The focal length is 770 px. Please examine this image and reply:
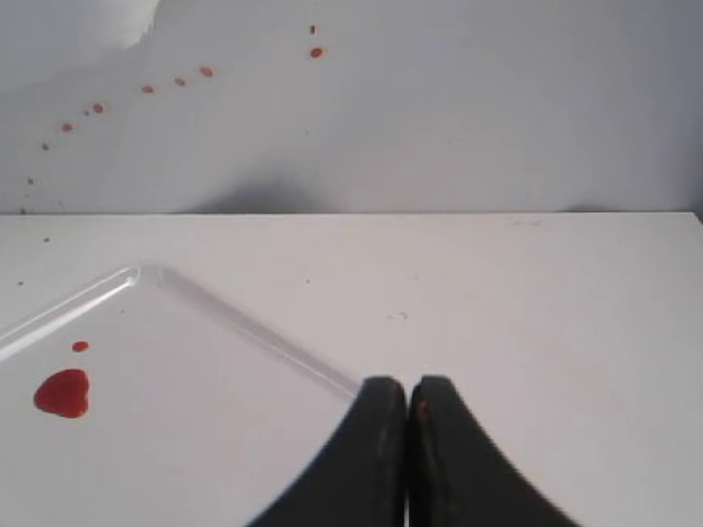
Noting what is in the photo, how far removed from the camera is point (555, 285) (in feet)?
2.047

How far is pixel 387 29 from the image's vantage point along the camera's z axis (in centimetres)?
59.5

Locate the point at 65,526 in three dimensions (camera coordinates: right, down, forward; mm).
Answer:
(-154, 142, 435)

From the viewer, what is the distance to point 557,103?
25.09 inches

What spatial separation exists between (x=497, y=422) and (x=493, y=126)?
267mm

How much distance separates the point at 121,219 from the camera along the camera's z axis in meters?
0.693

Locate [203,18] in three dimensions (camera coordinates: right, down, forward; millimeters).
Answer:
(-110, -183, 587)

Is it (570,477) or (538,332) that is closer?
(570,477)

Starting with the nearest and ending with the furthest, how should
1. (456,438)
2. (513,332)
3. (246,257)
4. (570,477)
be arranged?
(456,438) → (570,477) → (513,332) → (246,257)

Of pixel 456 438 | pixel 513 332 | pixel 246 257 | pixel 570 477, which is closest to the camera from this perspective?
pixel 456 438

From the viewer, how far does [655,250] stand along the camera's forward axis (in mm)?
666

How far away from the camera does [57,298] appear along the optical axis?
601mm

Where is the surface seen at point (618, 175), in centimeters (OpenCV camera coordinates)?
(24.0, -7.9, 68.6)

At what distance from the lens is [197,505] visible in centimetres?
44.6

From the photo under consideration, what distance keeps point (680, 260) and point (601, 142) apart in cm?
12.2

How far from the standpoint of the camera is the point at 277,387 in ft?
1.713

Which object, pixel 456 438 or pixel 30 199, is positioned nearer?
pixel 456 438

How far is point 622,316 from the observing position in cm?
59.1

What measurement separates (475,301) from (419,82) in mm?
182

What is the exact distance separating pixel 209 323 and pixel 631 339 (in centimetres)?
31.3

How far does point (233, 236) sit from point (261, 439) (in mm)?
234

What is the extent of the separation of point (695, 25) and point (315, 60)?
0.298 m

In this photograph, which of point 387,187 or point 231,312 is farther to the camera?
point 387,187
